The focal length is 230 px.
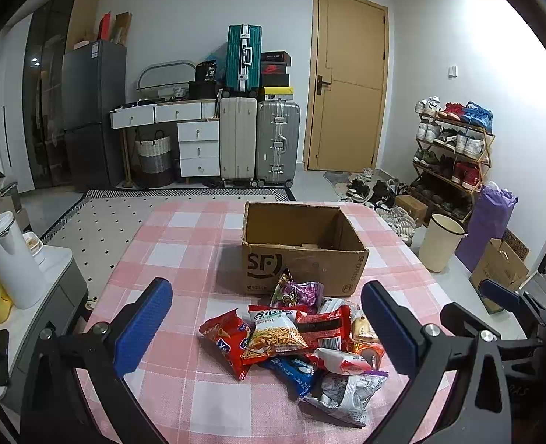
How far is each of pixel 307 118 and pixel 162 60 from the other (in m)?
2.14

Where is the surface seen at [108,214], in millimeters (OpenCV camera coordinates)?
(-1569, -59, 1744)

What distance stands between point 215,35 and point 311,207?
9.427 feet

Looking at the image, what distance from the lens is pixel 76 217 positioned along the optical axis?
5.413 ft

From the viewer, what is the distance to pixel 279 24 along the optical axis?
2.08 metres

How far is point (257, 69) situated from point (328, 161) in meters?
1.65

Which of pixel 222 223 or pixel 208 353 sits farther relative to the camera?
pixel 222 223

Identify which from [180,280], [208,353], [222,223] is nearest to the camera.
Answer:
[208,353]

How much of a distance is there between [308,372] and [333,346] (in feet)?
0.18

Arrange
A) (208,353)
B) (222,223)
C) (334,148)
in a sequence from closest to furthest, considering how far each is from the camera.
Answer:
(208,353) < (222,223) < (334,148)

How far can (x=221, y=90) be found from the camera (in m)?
2.07

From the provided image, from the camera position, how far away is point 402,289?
461 mm

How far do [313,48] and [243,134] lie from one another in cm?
161.3

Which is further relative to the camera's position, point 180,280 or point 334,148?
point 334,148

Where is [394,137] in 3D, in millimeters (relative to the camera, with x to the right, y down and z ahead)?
(1731, -1187, 2730)

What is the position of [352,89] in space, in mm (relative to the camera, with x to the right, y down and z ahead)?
(1120, -1820, 2608)

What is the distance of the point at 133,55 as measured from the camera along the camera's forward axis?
199.7 cm

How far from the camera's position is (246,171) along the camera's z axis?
2408 mm

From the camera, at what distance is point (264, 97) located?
2.16 m

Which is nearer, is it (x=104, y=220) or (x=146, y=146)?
(x=104, y=220)

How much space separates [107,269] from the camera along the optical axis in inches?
44.80

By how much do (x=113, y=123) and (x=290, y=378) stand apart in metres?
2.91

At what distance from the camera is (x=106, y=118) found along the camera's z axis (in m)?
1.93
